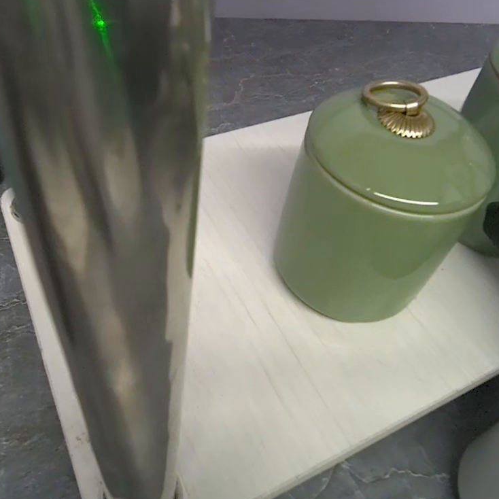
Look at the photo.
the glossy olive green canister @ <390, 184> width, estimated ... 7 centimetres
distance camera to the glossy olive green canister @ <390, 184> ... 17 centimetres
